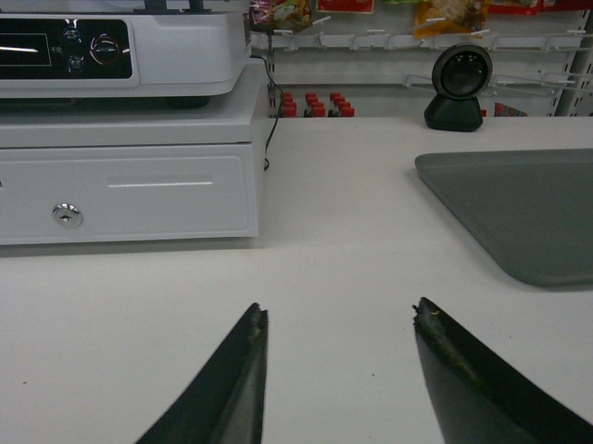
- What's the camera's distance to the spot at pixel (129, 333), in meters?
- 0.235 m
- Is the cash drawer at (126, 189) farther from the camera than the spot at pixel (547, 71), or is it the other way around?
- the spot at pixel (547, 71)
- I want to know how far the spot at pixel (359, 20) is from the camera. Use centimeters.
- 104.4 cm
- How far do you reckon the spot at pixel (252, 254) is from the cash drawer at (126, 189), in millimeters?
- 110 mm
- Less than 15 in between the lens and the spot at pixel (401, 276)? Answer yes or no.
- yes
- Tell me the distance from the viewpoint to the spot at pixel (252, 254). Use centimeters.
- 31.6 cm
